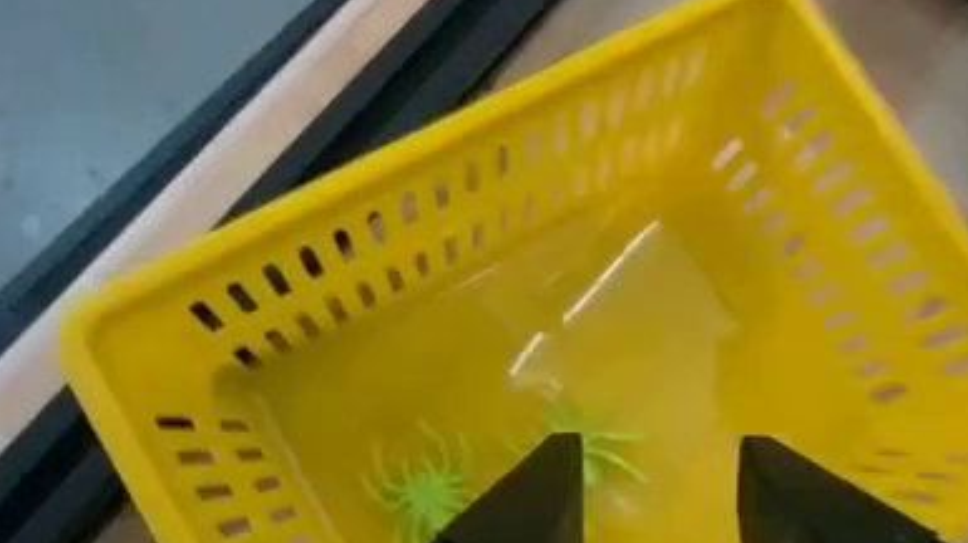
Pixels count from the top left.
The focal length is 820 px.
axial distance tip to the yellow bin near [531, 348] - 0.09 meters.
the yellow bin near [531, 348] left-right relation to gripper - Left.
